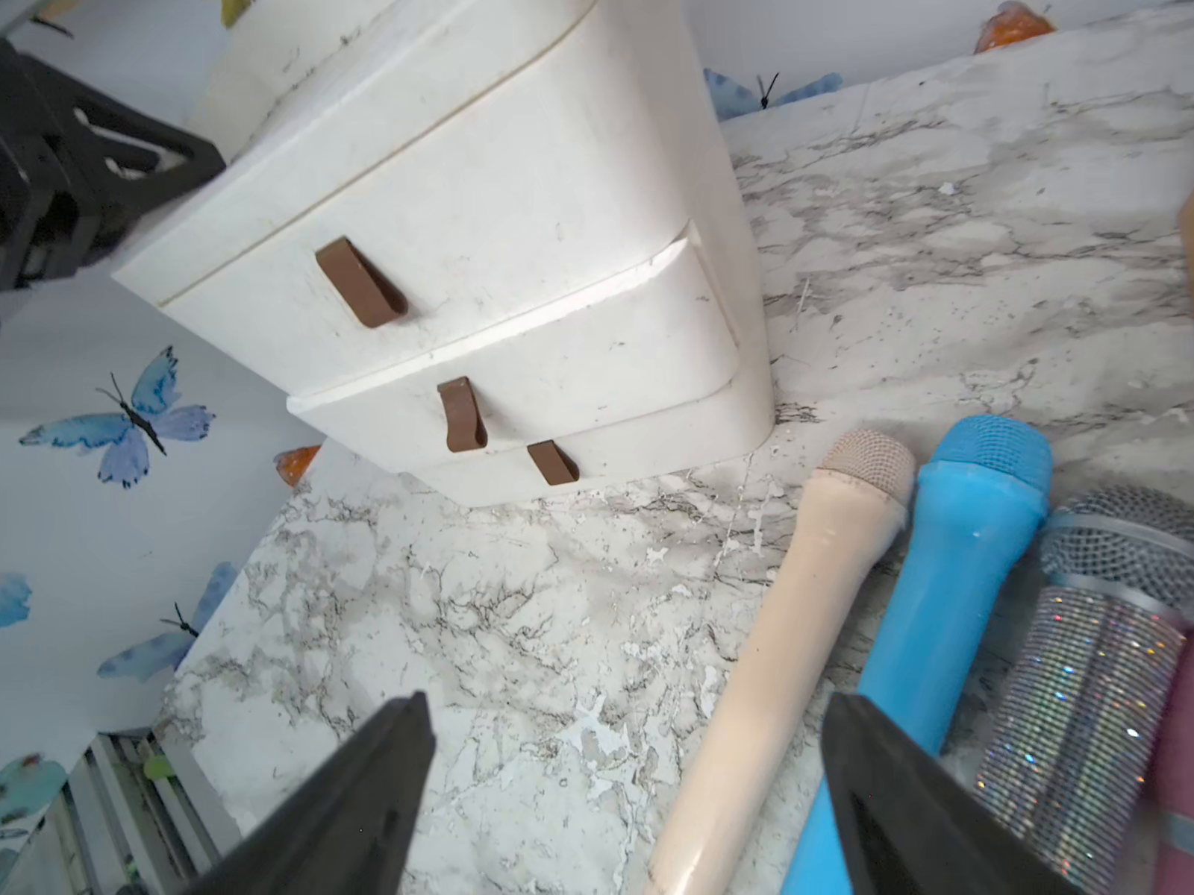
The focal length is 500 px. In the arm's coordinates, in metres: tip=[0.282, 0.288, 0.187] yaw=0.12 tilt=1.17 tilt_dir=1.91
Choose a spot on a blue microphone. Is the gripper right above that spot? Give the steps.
Blue microphone: at (983, 482)
Going straight down, the gripper lands at: (801, 802)
Gap right in the picture: about 0.105 m
Gap up in the picture: about 0.098 m
Picture right, in the arm's axes = (cos(yaw), sin(yaw)) = (cos(0.12), sin(0.12)) = (0.993, 0.120)
Picture up, in the arm's axes = (-sin(yaw), cos(yaw)) = (-0.120, 0.993)
Move = gap right * picture right + gap up * picture up = 0.105 * (0.993, 0.120) + 0.098 * (-0.120, 0.993) = (0.093, 0.110) m
New position = tip + move = (0.282, 0.288) + (0.093, 0.110) = (0.375, 0.398) m
Distance to move = sqrt(0.093^2 + 0.110^2) = 0.144 m
Lined up (within 0.02 m)? 0.144 >= 0.02, so no
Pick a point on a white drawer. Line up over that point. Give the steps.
White drawer: at (625, 349)
Going straight down, the gripper lands at: (801, 802)
Gap right in the picture: about -0.023 m
Gap up in the picture: about 0.165 m
Picture right, in the arm's axes = (cos(yaw), sin(yaw)) = (cos(0.12), sin(0.12)) = (0.993, 0.120)
Picture up, in the arm's axes = (-sin(yaw), cos(yaw)) = (-0.120, 0.993)
Move = gap right * picture right + gap up * picture up = -0.023 * (0.993, 0.120) + 0.165 * (-0.120, 0.993) = (-0.043, 0.161) m
New position = tip + move = (0.282, 0.288) + (-0.043, 0.161) = (0.239, 0.449) m
Distance to move = sqrt((-0.043)^2 + 0.161^2) = 0.167 m
Lined up already (within 0.02 m)? 0.167 >= 0.02, so no
